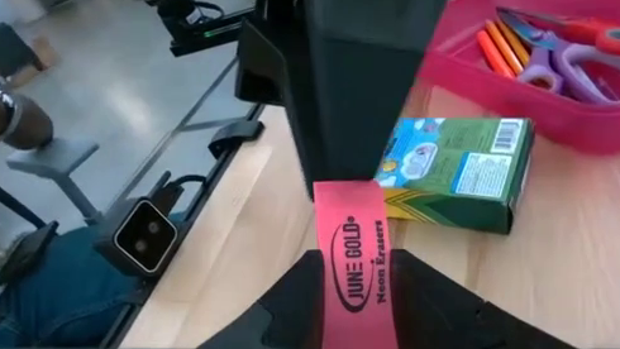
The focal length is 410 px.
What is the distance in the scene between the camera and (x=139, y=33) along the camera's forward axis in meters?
4.60

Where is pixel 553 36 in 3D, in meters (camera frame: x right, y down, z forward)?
(0.191, -0.109, 0.323)

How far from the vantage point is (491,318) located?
66 millimetres

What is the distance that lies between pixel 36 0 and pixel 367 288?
6.18m

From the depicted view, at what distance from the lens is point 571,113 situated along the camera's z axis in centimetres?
23.3

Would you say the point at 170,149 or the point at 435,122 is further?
the point at 170,149

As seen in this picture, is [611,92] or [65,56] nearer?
[611,92]

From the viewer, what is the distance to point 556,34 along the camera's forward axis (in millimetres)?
327

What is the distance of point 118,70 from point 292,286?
4.38 metres

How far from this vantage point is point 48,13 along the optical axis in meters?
5.09

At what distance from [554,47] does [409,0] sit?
0.829 feet

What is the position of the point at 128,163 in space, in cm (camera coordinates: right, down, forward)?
(-107.5, -6.1, 243.1)

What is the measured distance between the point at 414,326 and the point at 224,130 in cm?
37.7

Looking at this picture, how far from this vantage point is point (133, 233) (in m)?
0.30

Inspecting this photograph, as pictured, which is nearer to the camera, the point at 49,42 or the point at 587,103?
the point at 587,103

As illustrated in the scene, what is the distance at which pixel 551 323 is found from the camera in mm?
185

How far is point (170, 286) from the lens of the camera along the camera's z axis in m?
0.30
